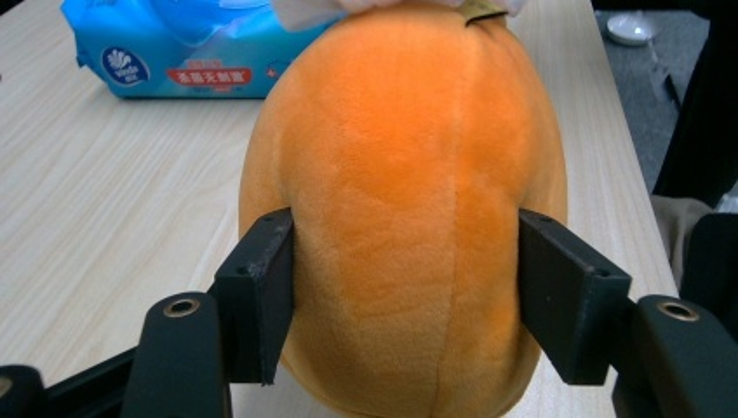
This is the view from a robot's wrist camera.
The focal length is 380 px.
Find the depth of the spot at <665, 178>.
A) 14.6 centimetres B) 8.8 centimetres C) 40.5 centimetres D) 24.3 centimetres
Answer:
C)
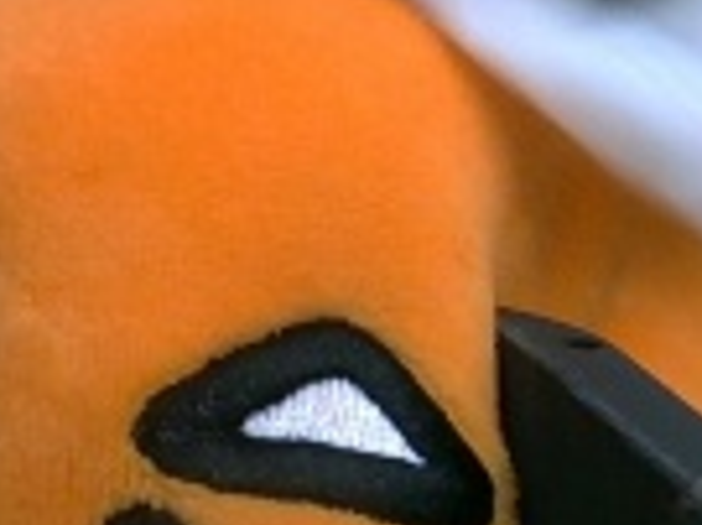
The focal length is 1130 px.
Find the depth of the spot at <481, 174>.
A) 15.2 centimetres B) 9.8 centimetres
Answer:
B)
